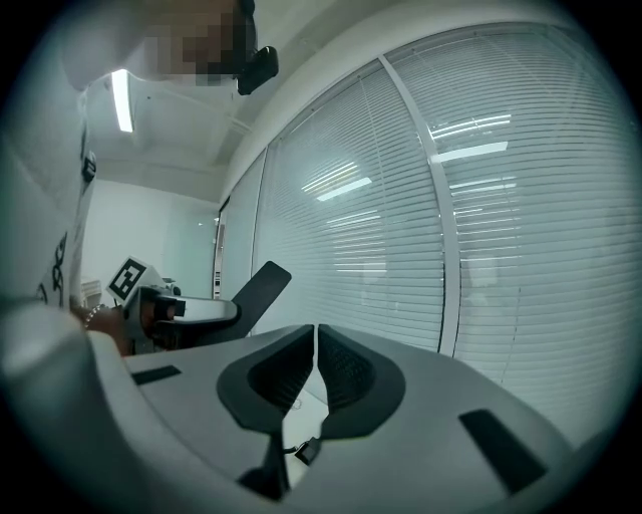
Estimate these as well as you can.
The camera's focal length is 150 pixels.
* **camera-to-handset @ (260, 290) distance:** 7.6 inches
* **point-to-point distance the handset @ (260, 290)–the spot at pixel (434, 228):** 16.5 inches
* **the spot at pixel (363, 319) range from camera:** 17.8 inches
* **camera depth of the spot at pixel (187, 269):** 81.8 inches
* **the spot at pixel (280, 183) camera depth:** 35.1 inches
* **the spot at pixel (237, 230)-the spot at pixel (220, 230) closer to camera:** the spot at pixel (237, 230)
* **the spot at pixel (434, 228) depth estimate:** 13.3 inches
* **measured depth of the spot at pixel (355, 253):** 19.6 inches
